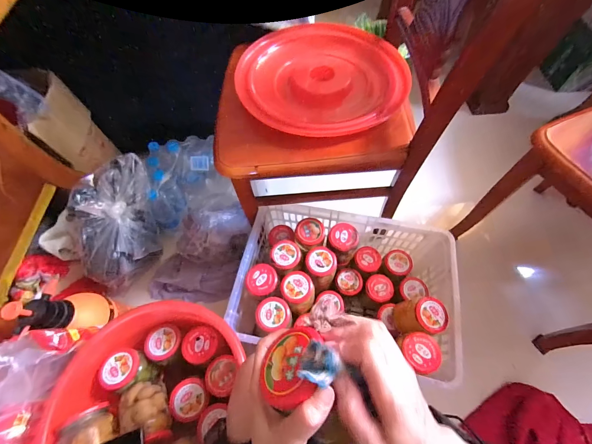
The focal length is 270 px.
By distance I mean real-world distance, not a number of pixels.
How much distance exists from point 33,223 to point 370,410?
910 mm

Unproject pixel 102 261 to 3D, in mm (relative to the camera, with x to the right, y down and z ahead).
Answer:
(-489, 99, 685)

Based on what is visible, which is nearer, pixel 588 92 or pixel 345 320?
pixel 345 320

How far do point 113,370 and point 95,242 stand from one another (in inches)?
12.44

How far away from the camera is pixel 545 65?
1.273m

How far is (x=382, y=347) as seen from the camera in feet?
0.754

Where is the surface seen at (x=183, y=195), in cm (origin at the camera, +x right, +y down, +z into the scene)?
(-35.9, -8.4, 86.8)

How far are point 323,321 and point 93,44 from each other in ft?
3.384

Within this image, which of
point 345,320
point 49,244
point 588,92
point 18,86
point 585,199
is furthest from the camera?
point 588,92

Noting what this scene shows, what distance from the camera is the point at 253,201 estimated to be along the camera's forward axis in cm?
65.4

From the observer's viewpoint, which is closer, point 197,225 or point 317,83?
point 317,83

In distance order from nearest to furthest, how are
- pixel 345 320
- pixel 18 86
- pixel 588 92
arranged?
pixel 345 320 → pixel 18 86 → pixel 588 92

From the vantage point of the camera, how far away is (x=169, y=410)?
510mm

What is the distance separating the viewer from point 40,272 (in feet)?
2.416

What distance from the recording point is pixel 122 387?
0.513 m

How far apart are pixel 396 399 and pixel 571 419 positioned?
82.5cm

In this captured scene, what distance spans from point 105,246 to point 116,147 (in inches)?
19.47

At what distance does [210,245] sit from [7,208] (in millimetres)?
477

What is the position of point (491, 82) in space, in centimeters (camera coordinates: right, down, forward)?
(78.0, -55.8, 108.3)

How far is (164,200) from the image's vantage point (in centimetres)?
82.5

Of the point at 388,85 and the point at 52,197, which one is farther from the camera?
the point at 52,197

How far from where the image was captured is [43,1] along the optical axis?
693 millimetres

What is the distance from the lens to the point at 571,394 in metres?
1.442
